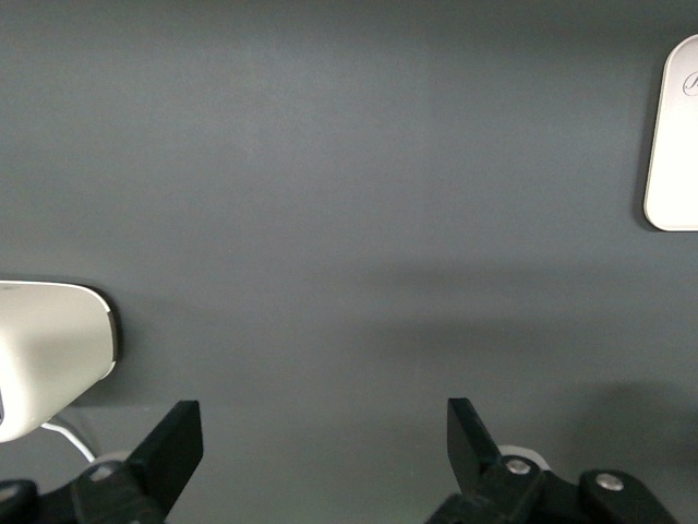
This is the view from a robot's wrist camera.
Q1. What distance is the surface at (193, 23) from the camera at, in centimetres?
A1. Maybe 47.6 centimetres.

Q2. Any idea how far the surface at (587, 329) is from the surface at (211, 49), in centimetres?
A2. Straight line: 58.0 centimetres.

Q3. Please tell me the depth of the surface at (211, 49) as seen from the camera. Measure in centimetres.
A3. Depth: 48.2 centimetres.

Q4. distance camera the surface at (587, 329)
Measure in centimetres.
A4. Roughly 55.2 centimetres from the viewpoint.

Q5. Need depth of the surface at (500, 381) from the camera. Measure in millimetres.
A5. Somewhere near 569 millimetres.

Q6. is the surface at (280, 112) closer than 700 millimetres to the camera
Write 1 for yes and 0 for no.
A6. 1

